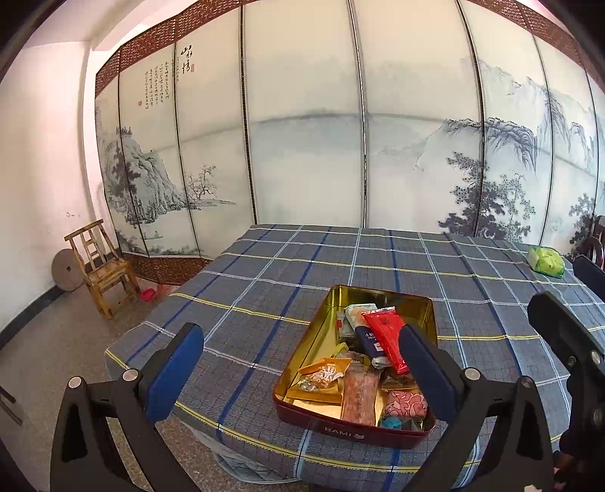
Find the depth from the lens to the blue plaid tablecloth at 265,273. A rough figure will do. Close to 55 cm.
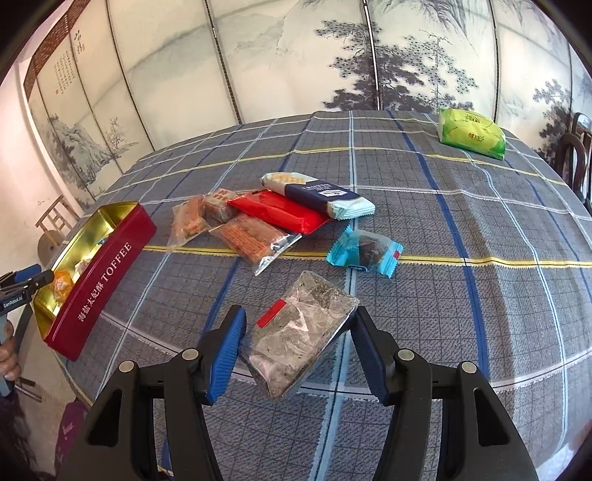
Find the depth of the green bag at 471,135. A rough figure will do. Close to 27 cm.
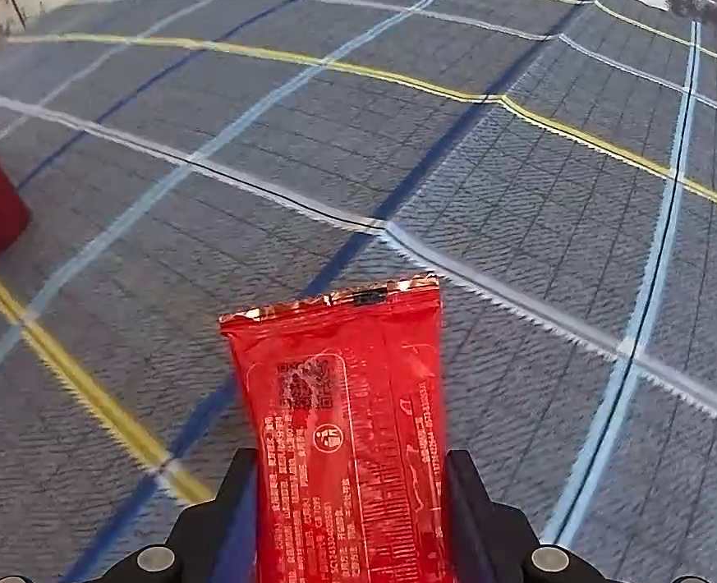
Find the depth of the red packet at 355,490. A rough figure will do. Close to 11 cm.
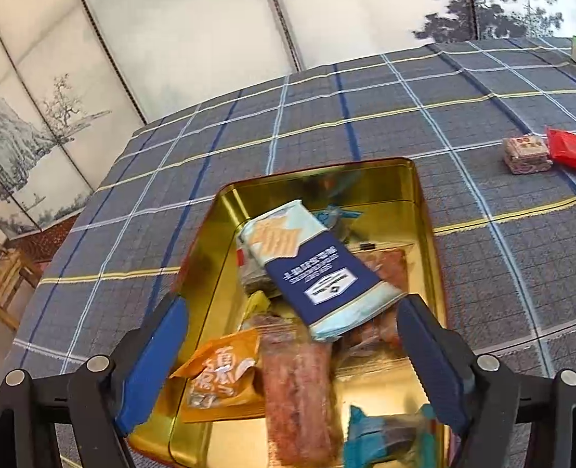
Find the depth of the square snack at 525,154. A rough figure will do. Close to 23 cm.
